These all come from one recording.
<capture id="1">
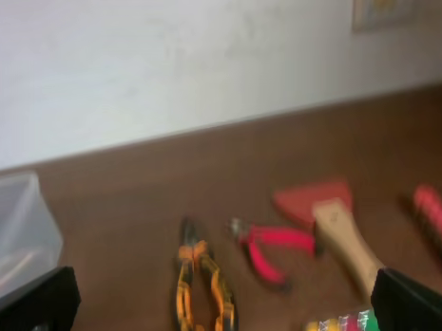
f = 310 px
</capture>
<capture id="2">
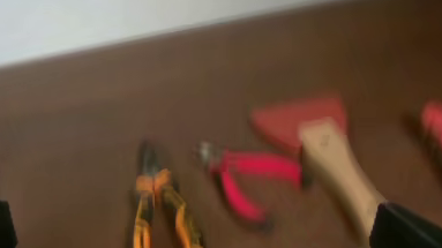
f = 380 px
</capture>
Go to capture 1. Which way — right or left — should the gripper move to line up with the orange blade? right
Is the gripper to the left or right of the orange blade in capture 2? left
